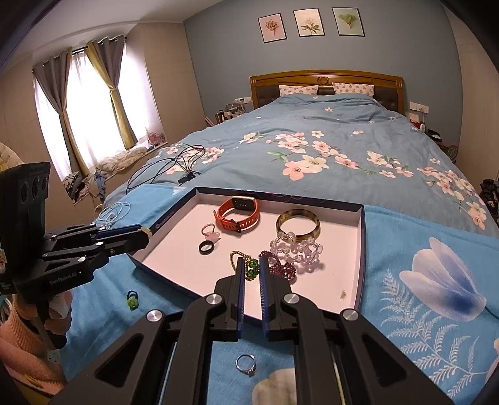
Question: Would turning the camera left reduce the error in centring the wooden headboard at (389, 92)?
Answer: no

Question: Hit the wooden headboard at (389, 92) sideways toward the nearest side edge of the frame. Which way is that, left or right?
Answer: right

